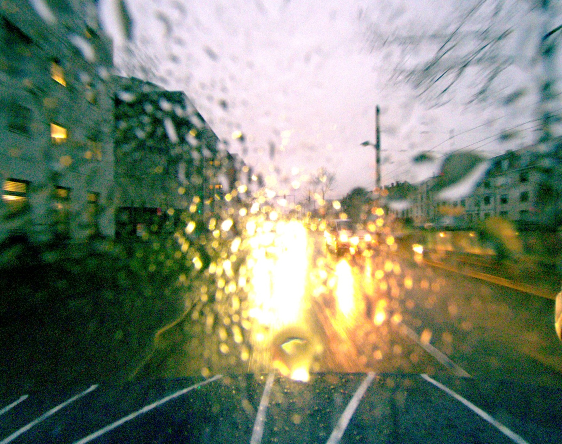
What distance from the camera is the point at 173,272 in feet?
28.8

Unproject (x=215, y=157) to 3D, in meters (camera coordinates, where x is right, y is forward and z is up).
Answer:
(-15.08, 68.12, 14.80)

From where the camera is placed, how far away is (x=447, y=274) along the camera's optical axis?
28.8 feet

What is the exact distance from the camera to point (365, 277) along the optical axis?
27.7 feet

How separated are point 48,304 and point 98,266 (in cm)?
364

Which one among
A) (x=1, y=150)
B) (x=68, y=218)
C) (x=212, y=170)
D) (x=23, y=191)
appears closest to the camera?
(x=1, y=150)

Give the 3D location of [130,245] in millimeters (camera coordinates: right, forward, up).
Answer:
(-9097, 17702, -1405)

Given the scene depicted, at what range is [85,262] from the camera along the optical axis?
30.9 ft

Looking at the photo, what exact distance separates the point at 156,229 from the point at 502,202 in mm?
56539

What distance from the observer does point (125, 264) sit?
9.60 metres

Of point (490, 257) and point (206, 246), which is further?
point (206, 246)

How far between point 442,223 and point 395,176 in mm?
16504

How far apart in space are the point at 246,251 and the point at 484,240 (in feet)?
38.1

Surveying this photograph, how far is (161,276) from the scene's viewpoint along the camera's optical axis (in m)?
8.24

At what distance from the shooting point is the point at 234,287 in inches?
299

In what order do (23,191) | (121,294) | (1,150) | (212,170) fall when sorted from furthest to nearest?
(212,170), (23,191), (1,150), (121,294)

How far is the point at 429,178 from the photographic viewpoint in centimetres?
7795

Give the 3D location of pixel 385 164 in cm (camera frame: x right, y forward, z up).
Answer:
(634, 1824, 350)

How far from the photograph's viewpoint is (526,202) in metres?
47.5

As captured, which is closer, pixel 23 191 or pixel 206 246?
pixel 23 191

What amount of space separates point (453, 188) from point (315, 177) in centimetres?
4034

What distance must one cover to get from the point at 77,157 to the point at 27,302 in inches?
579

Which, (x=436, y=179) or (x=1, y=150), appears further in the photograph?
(x=436, y=179)
